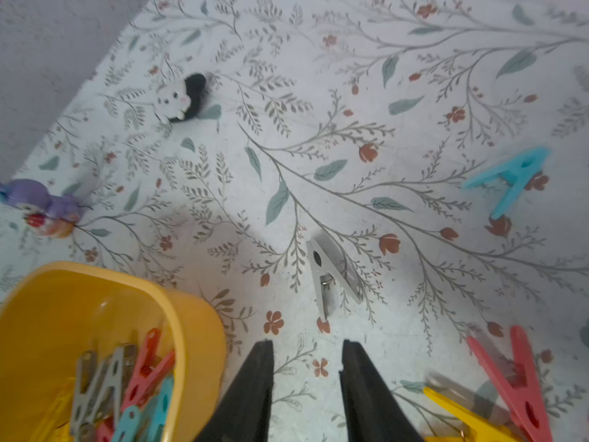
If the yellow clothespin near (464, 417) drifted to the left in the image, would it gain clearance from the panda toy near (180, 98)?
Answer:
No.
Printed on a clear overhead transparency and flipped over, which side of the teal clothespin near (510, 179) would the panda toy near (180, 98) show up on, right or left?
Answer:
Right.
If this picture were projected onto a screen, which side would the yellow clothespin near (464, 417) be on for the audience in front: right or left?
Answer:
Right.
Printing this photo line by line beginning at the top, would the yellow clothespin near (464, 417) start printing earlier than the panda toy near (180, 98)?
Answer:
No.
